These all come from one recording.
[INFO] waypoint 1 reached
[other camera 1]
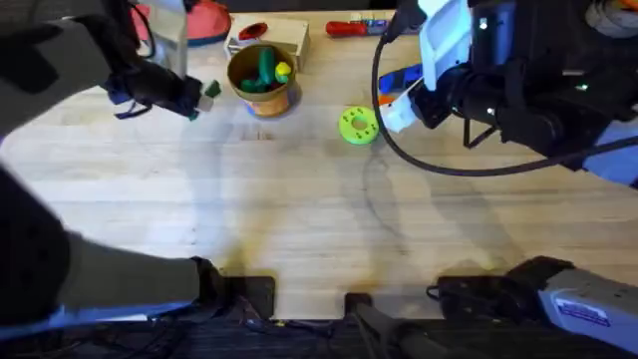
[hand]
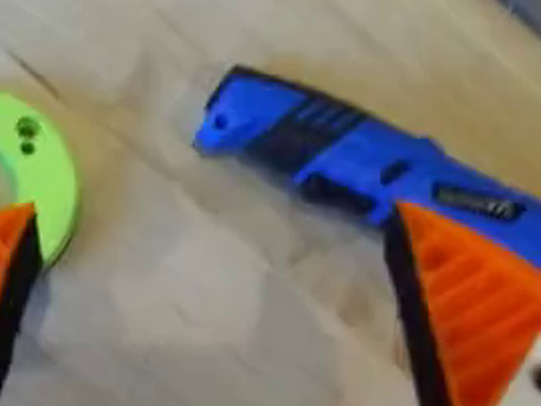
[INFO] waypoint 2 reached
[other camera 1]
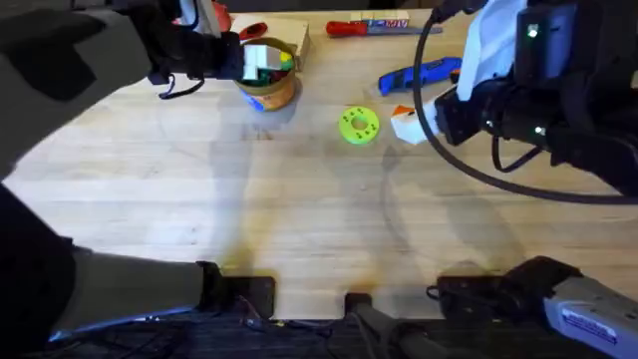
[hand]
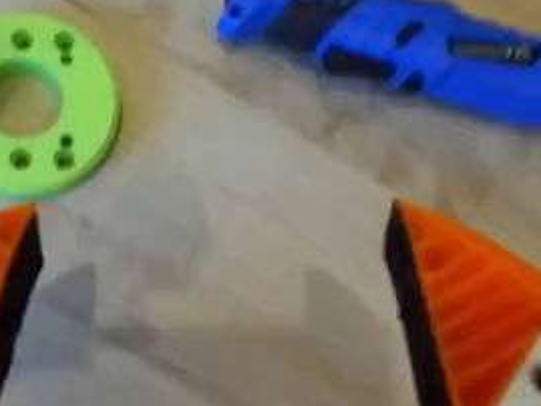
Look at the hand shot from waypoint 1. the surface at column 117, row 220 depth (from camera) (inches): 12.8
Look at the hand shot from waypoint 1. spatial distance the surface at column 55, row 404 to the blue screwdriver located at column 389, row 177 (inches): 6.9
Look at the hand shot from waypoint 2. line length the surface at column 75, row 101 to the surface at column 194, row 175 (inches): 2.7
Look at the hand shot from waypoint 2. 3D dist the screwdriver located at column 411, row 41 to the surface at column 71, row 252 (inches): 7.5
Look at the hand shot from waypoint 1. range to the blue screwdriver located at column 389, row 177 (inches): 13.3
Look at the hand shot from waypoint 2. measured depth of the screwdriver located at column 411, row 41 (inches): 14.1
